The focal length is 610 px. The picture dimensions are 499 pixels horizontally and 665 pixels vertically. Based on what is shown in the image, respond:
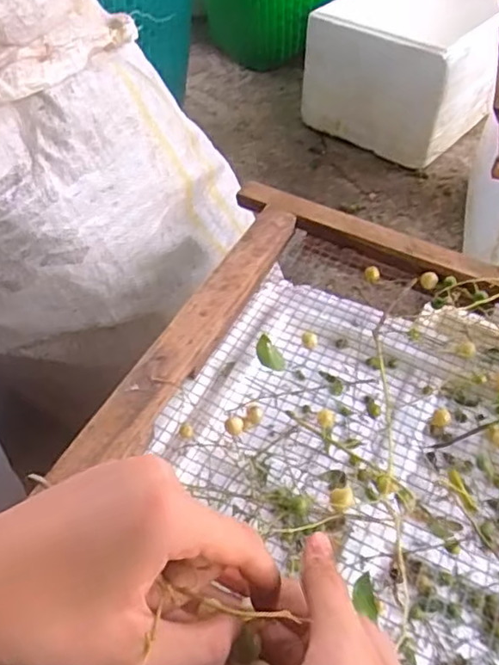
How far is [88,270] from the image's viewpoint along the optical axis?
550 millimetres

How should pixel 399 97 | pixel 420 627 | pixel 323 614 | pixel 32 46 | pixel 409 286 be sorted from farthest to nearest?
pixel 399 97
pixel 409 286
pixel 32 46
pixel 420 627
pixel 323 614

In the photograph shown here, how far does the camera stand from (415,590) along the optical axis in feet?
1.305

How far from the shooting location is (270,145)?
56.12 inches

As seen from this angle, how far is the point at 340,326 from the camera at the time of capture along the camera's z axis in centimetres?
52.4

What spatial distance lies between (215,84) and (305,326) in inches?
52.14

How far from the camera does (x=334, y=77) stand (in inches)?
53.81

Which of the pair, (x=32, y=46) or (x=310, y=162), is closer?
(x=32, y=46)

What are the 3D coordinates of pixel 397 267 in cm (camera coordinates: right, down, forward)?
(13.9, -6.2, 57.2)

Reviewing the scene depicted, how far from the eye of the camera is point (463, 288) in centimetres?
53.3

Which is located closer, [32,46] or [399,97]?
[32,46]

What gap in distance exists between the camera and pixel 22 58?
0.434m

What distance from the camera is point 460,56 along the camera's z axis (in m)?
1.215

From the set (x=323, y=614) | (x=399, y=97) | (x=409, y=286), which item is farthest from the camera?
(x=399, y=97)

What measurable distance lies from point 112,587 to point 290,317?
0.340m

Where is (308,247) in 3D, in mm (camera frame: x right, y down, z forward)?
(58, -84, 593)

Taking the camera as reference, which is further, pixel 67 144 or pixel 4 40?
pixel 67 144

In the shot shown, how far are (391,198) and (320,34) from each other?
393 mm

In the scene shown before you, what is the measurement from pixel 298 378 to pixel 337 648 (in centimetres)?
27.7

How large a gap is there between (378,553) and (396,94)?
44.12 inches

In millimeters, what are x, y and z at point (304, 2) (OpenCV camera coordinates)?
(144, -856, 1543)

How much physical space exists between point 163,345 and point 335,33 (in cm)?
107.4

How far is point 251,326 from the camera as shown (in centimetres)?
52.3
